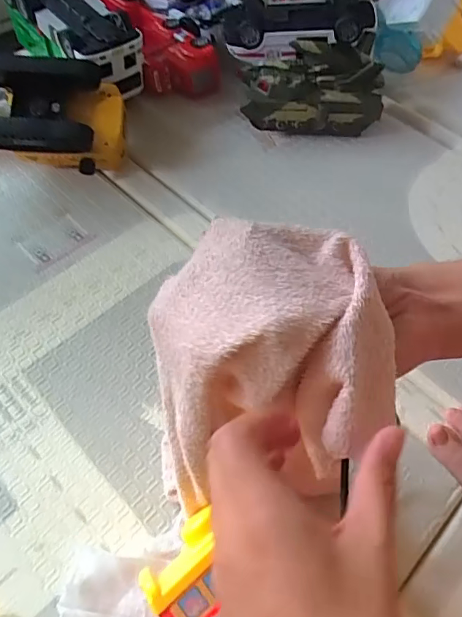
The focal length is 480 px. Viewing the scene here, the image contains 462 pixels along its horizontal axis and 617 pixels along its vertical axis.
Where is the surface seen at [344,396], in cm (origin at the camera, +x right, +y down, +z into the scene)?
(5.2, 4.1, 22.0)

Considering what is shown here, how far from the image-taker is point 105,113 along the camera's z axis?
0.593m

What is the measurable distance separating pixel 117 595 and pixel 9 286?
0.333 m

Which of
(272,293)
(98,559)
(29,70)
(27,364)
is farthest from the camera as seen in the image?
(29,70)

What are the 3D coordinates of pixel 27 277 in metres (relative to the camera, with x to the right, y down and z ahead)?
(-0.230, -0.035, 0.540)

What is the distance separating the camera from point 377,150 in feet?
2.229

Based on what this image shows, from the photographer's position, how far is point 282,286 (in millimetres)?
233

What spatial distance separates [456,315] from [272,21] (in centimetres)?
59.1

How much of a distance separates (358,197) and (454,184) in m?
0.138

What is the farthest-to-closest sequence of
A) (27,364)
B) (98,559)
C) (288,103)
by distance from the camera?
1. (288,103)
2. (27,364)
3. (98,559)

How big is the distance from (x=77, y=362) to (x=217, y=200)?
11.00 inches

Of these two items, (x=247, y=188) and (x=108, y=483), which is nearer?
(x=108, y=483)

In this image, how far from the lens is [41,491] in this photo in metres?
0.420

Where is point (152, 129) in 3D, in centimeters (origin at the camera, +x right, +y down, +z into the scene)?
(-11.2, -25.7, 67.6)

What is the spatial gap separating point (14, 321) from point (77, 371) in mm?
97

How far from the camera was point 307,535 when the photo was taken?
6.99 inches

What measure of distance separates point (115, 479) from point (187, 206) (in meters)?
0.339

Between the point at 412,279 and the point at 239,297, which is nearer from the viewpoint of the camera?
the point at 239,297

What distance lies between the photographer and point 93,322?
1.688ft

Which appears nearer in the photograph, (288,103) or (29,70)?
(29,70)

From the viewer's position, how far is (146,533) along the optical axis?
0.404 m

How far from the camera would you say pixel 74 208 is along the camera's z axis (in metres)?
0.598

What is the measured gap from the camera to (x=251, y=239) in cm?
24.6
